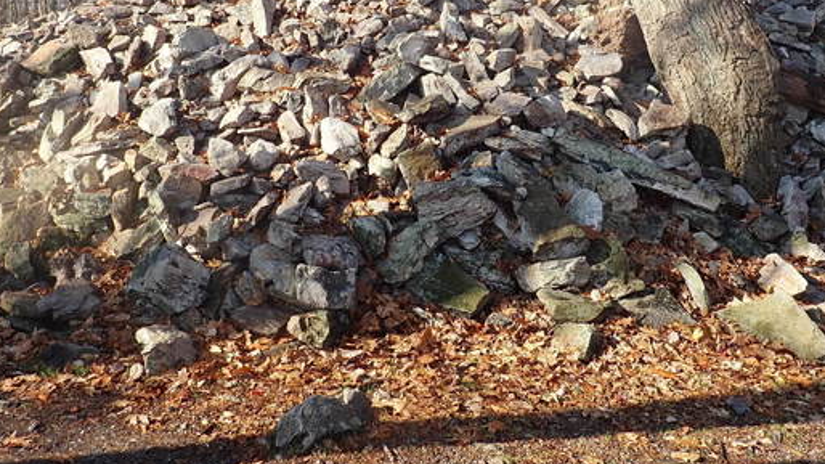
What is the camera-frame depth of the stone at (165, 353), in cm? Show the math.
Edge pixels: (138, 349), (196, 349)
True span across the line of sight ≈ 33.7 cm
Span in pixels = 196 - 138 = 58 px
Focal length ≈ 730 px
Distance from the camera = focal length · true span / span in pixels = 730 · 33.7 / 58 = 424.2 cm
